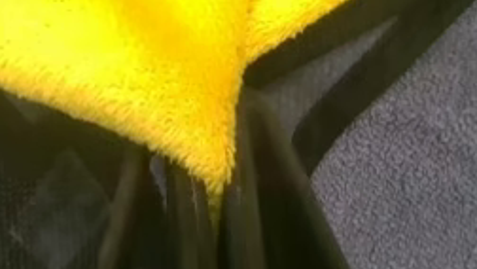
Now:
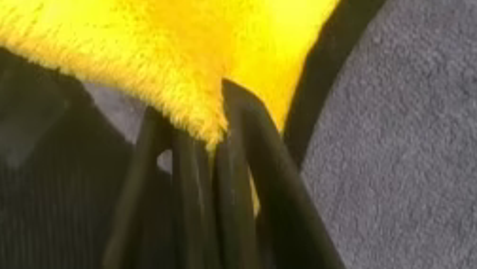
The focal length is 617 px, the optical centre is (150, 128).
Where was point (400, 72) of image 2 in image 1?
[459, 174]
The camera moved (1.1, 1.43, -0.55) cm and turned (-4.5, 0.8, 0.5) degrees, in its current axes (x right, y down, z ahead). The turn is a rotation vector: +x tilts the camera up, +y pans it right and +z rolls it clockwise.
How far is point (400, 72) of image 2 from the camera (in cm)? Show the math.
Match in image 1: (459, 174)
Lens distortion: small
With the camera's turn undone = (459, 174) rotated by (4.5, -0.8, -0.5) degrees = (448, 123)
Disparity in y = 123 − 72 = 51 px
Pixels from centre = 123 − 128 = -5 px
Depth = (focal length × move down − pixels from centre × move ahead) ÷ disparity = (617 × 1.43 − (-5) × (-0.55)) ÷ 51 = (882.31 − 2.75) ÷ 51 = 879.56 ÷ 51 = 17.2 cm
